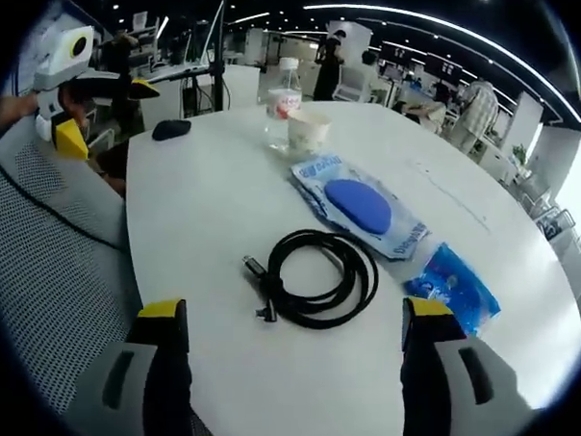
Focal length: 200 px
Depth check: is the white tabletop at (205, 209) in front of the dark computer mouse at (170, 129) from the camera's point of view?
Yes.
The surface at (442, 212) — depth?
313 mm.
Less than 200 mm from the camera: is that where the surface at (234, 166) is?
No.
